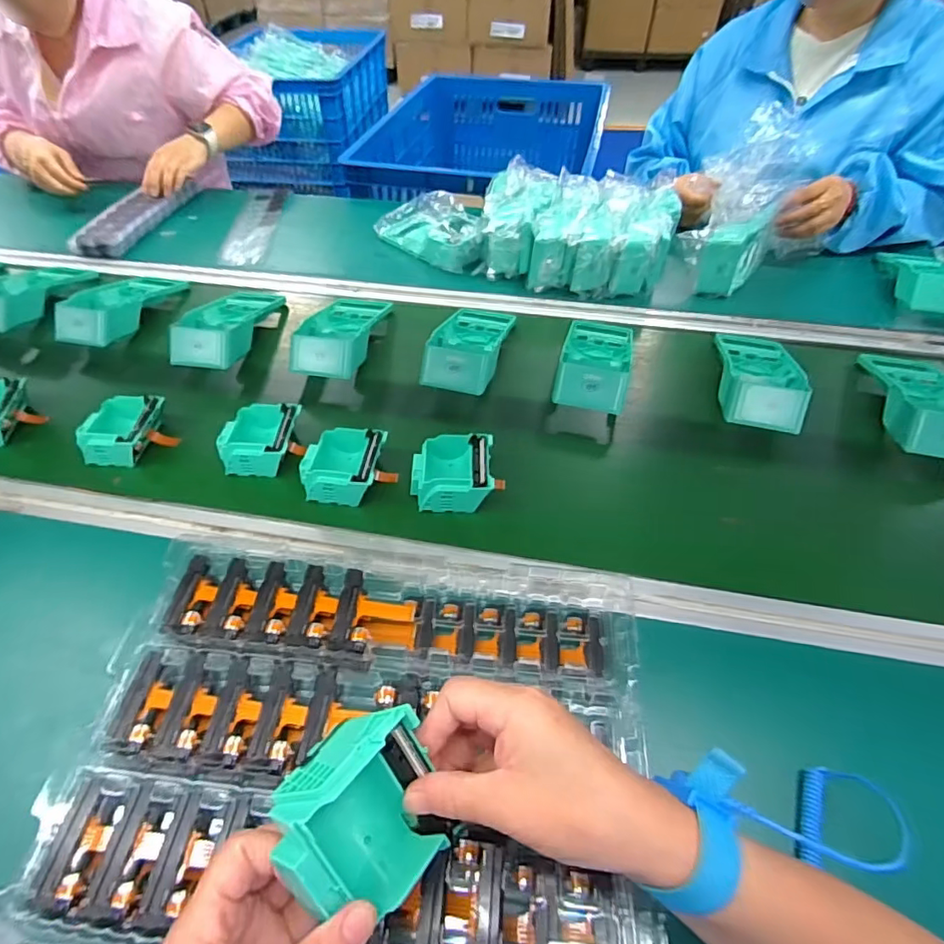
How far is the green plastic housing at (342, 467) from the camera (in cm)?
54.9
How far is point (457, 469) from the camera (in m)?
0.521
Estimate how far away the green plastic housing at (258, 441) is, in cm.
57.7
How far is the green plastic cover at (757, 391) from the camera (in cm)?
64.7
